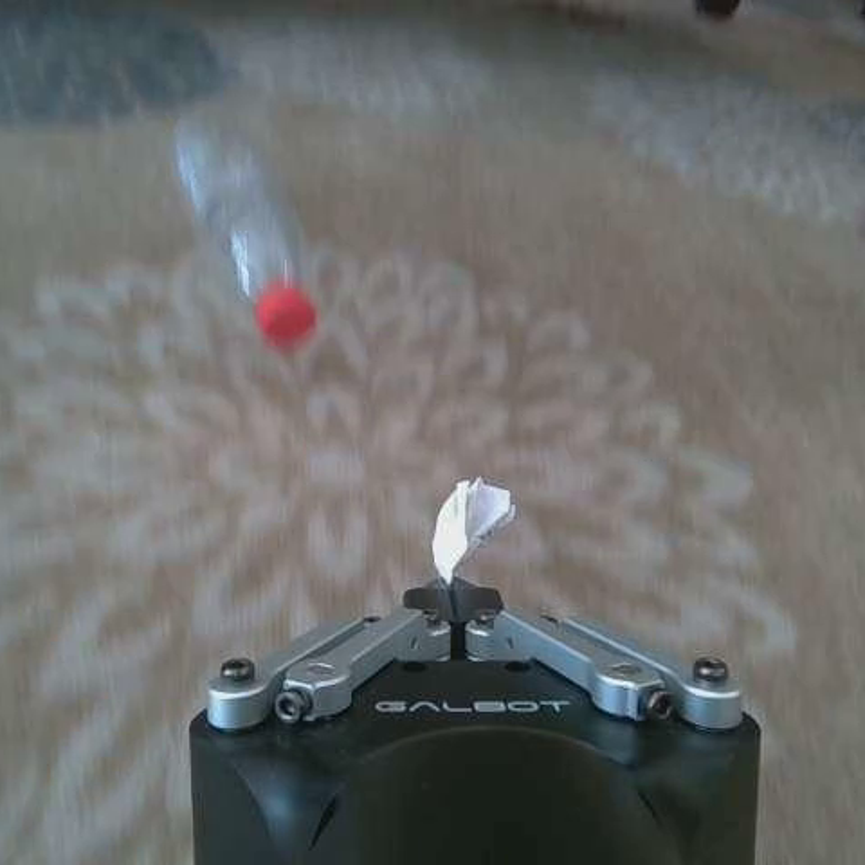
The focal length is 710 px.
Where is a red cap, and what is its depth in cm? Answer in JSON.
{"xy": [287, 316], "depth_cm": 36.8}
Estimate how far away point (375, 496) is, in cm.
34.4
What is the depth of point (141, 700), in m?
0.257
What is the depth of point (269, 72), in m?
0.744
